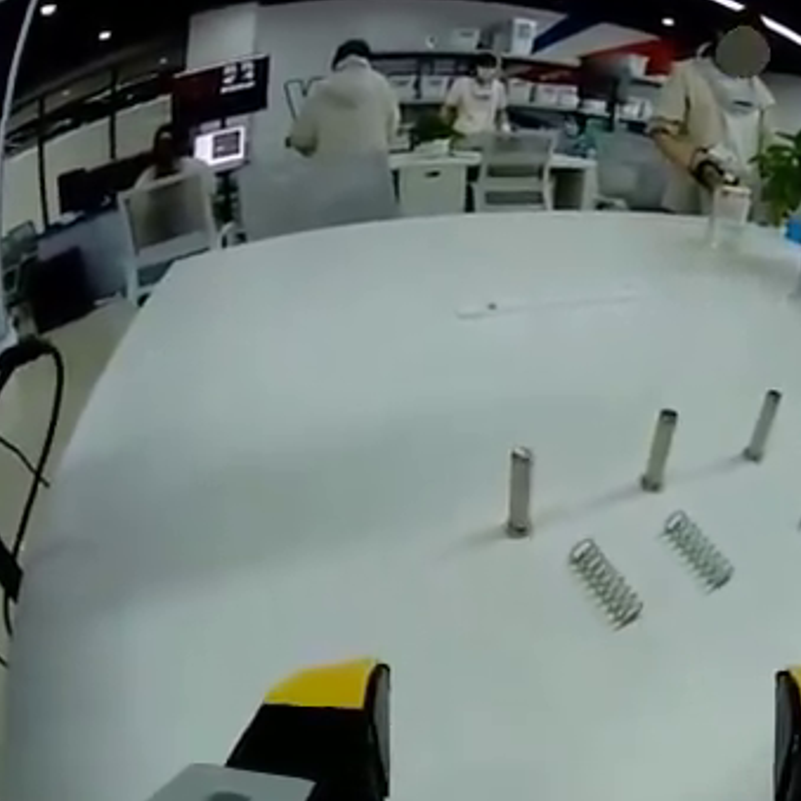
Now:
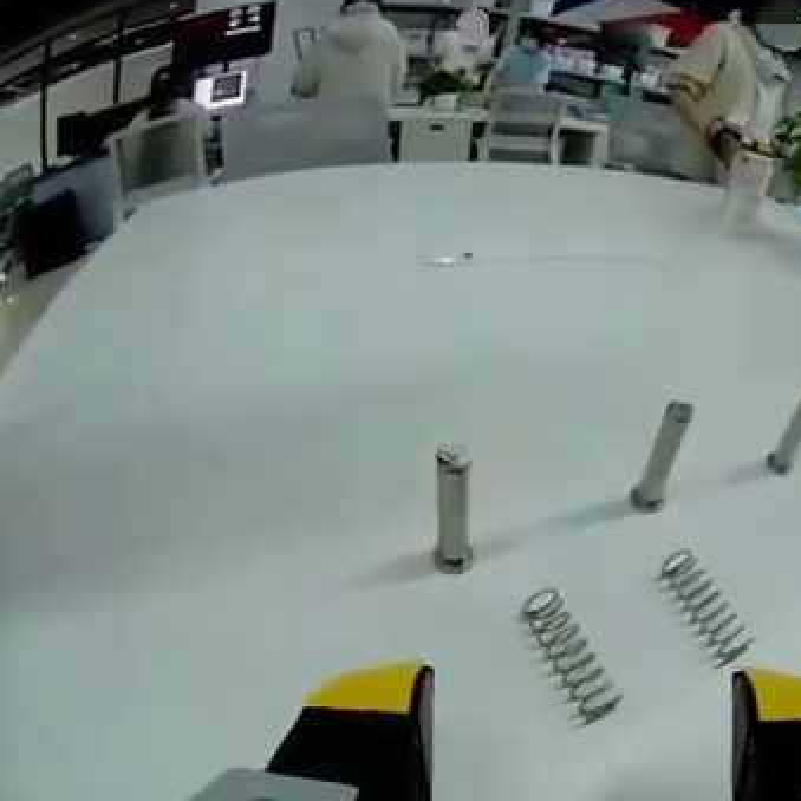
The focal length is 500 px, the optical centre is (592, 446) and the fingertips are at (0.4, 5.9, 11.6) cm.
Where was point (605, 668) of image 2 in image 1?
[631, 588]
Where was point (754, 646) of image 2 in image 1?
[735, 574]
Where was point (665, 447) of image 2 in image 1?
[660, 444]
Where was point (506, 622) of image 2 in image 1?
[559, 566]
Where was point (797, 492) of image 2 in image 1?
[769, 474]
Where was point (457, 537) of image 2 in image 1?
[522, 512]
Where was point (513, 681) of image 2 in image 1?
[565, 605]
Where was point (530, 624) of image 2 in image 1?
[576, 565]
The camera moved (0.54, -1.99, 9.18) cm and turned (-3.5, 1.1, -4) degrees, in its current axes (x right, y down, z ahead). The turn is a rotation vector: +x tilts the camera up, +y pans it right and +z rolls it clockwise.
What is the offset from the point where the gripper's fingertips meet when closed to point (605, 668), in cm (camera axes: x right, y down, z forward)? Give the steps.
In image 1: (631, 588)
Lens distortion: too large to triangulate
Depth by eye ≈ 17.6 cm
Right of the camera ≈ 0.5 cm
Down from the camera ≈ 8.4 cm
Offset = (right, down, depth) − fingertips = (0.5, 8.4, 17.6) − (0.4, 5.9, 11.6) = (0.1, 2.5, 6.0) cm
Would the fingertips close on that exact spot? no
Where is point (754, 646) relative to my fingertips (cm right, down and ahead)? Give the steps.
In image 1: (735, 574)
Lens distortion: too large to triangulate
Depth by eye ≈ 19.4 cm
Right of the camera ≈ 6.9 cm
Down from the camera ≈ 8.6 cm
Offset = (right, down, depth) − fingertips = (6.9, 8.6, 19.4) − (0.4, 5.9, 11.6) = (6.5, 2.7, 7.8) cm
Would the fingertips close on that exact spot? no
